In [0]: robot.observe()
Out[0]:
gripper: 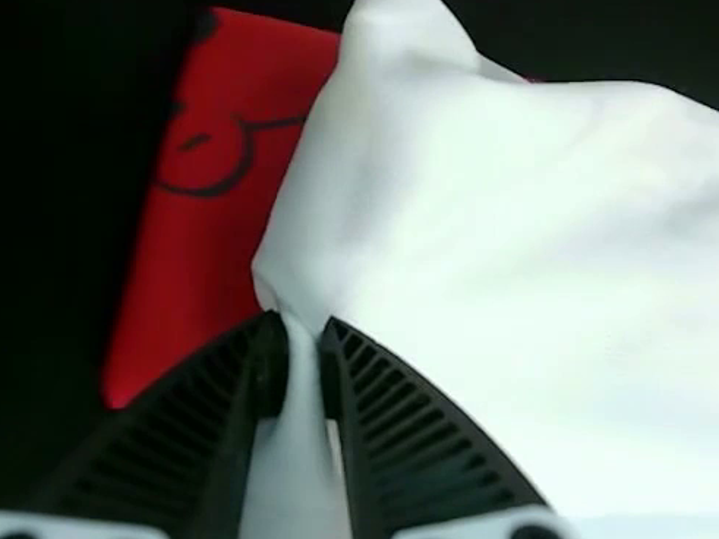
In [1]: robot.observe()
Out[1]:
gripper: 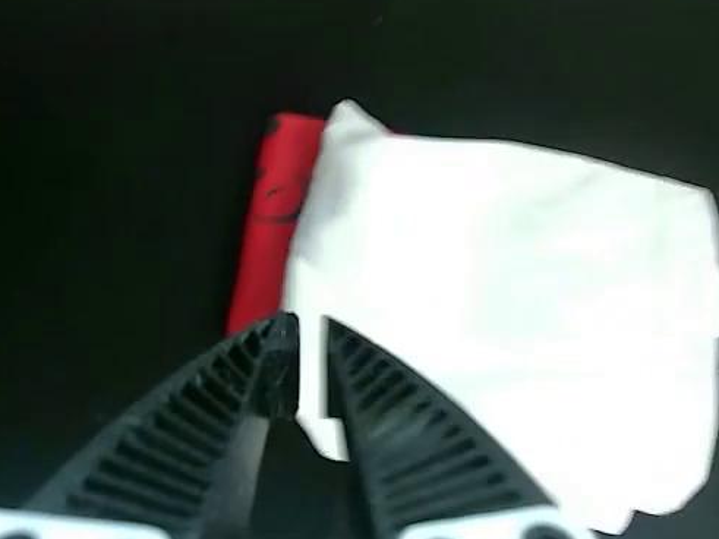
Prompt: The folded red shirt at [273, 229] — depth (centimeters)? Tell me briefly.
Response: Its depth is about 27.5 cm.

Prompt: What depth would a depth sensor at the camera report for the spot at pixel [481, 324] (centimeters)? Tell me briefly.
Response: About 26.1 cm from the camera.

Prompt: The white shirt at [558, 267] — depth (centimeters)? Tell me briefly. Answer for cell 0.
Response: About 16.6 cm.

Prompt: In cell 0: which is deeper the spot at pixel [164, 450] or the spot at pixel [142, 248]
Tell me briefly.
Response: It's the spot at pixel [142, 248].

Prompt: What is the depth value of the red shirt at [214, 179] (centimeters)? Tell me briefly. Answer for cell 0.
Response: 17.5 cm or so.

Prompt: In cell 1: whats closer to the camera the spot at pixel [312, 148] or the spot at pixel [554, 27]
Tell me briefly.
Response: Looks like the spot at pixel [312, 148].

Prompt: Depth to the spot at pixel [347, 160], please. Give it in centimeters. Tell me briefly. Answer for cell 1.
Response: 25.6 cm.

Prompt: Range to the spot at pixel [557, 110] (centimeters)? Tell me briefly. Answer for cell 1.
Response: Somewhere near 32.5 cm.

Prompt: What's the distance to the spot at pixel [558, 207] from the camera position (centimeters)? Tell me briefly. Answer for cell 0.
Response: 16.6 cm or so.

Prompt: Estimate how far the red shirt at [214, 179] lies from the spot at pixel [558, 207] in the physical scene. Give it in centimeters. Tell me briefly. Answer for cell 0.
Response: Straight line: 8.9 cm.

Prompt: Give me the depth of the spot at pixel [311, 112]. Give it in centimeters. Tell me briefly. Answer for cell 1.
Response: 30.5 cm, roughly.

